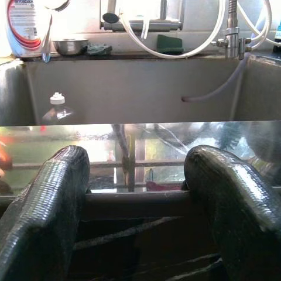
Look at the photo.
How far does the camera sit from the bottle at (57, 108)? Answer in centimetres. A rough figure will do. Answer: 48 centimetres, roughly.
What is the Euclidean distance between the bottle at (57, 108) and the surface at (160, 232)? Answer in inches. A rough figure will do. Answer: I get 17 inches.
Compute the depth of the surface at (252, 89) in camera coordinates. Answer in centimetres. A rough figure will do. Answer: I'd estimate 55 centimetres.
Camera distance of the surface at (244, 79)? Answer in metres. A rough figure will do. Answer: Somewhere near 0.57 metres.
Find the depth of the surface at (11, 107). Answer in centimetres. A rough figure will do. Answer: It's 46 centimetres away.
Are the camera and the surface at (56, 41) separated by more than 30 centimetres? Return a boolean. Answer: true
